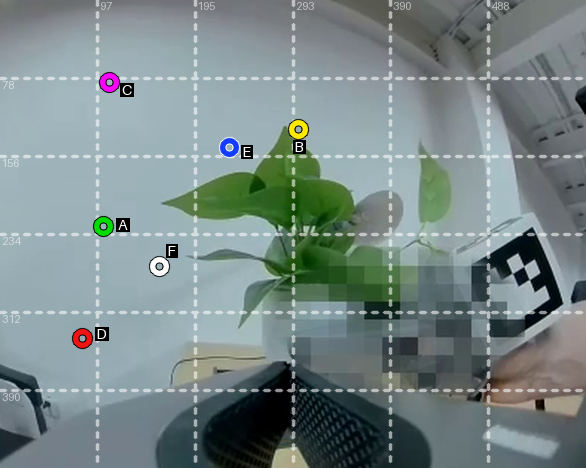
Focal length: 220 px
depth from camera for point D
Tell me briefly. The camera is separated from point D by 52.9 cm.
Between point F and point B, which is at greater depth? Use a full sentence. In terms of distance to the camera, between point F and point B the larger belongs to point B.
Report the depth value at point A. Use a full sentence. In camera coordinates, point A has a depth of 61.5 cm.
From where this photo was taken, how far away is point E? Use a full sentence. From where the picture was taken, point E is about 80.2 cm away.
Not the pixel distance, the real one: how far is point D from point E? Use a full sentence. Between point D and point E, the distance is 85.7 cm.
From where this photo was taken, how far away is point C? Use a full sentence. From where the picture was taken, point C is about 66.6 cm away.
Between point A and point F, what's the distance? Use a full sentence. The distance of point A from point F is about 24.3 cm.
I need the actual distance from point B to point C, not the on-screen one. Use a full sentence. The estimated distance from point C to point B is 80.8 cm.
